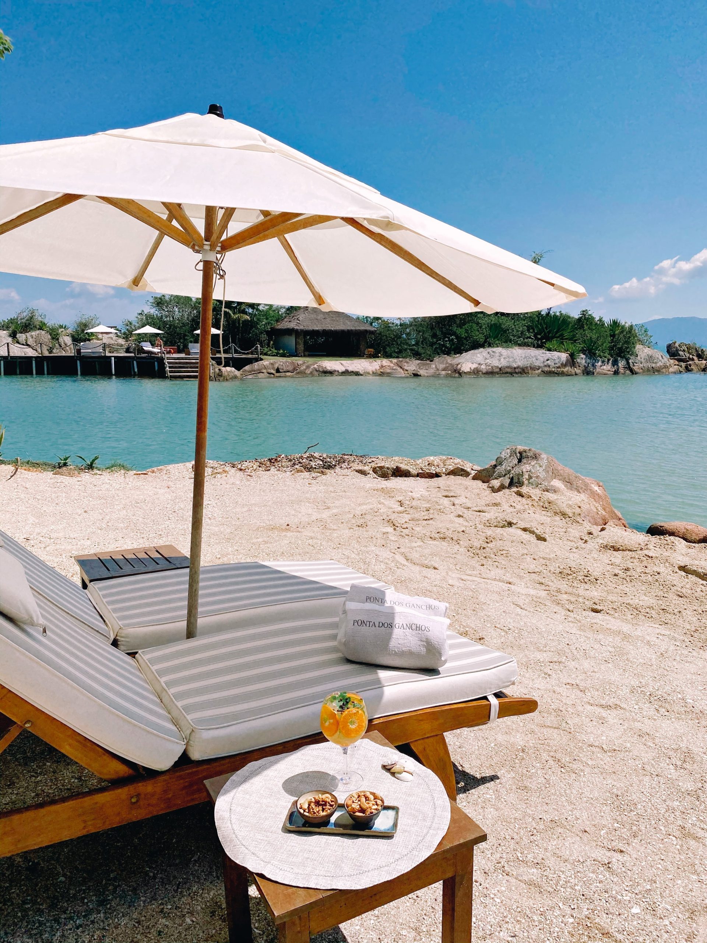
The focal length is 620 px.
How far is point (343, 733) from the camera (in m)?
1.428
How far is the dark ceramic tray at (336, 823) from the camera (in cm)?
132.4
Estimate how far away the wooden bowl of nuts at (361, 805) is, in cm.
134.6
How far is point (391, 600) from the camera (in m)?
2.342
